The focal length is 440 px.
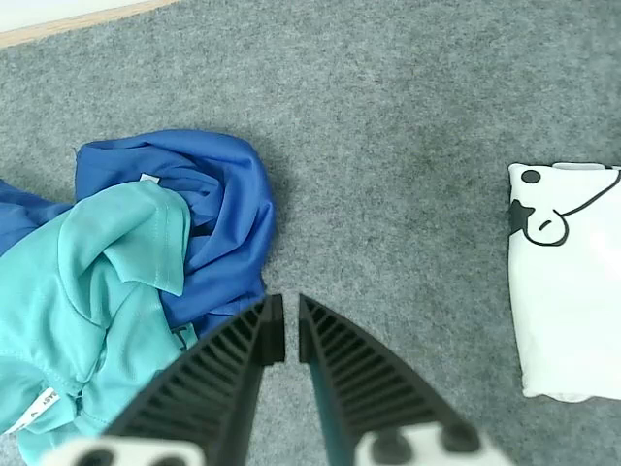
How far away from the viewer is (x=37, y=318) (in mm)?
240

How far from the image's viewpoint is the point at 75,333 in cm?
23.9

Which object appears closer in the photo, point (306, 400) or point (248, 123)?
point (306, 400)

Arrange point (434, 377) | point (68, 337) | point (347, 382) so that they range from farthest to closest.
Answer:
point (434, 377)
point (68, 337)
point (347, 382)

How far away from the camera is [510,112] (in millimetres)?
308

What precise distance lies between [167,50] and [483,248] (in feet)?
0.915

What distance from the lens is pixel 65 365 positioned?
0.806 feet

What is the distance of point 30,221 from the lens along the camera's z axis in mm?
283

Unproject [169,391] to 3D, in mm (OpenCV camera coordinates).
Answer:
(-29, 33, 91)

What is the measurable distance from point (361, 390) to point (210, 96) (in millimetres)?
293

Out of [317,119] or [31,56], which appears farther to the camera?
[31,56]

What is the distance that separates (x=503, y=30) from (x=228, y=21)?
8.08 inches

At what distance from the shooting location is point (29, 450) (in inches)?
11.16

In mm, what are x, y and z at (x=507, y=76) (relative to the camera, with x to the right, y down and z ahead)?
(141, -112, 312)

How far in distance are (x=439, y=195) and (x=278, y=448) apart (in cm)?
20.1

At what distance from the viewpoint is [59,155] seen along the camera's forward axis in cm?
34.1

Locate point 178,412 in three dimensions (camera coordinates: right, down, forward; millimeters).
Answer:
(-25, 34, 85)

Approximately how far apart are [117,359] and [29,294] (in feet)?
0.196

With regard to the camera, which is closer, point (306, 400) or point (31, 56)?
point (306, 400)

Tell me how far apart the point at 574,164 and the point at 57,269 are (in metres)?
0.329

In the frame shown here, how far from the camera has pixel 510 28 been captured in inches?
12.50

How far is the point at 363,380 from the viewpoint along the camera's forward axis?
0.311ft

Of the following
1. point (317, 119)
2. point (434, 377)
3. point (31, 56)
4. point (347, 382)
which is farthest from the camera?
point (31, 56)
